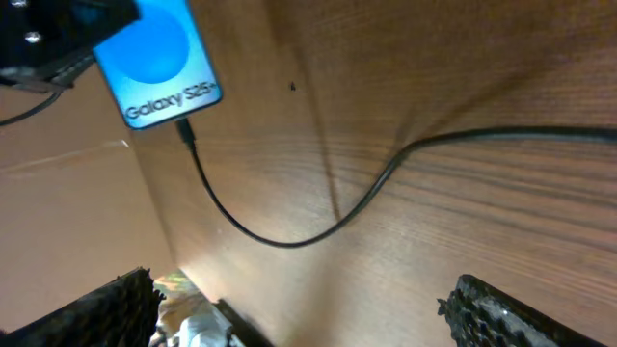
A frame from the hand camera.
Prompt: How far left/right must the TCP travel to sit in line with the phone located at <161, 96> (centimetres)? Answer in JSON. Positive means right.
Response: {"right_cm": -10.1}

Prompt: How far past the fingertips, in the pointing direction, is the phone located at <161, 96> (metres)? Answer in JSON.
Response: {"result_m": 0.146}

